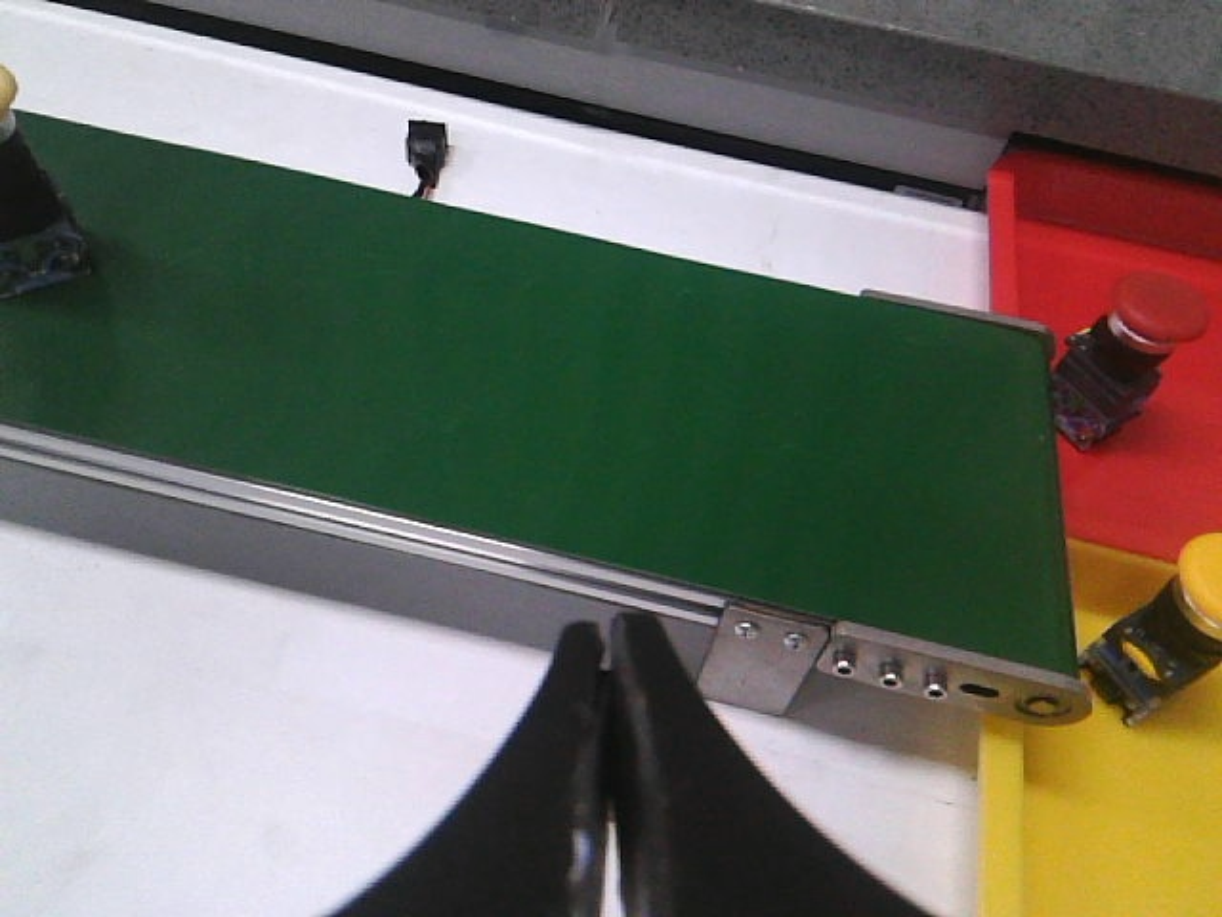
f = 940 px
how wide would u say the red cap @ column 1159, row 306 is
Just about 36 millimeters.
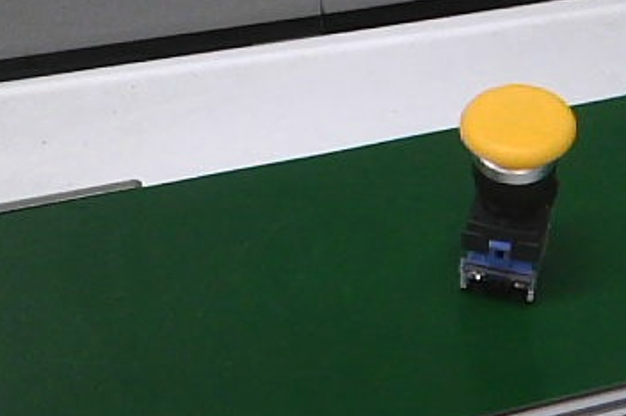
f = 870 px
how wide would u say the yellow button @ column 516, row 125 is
Just about 36 millimeters.
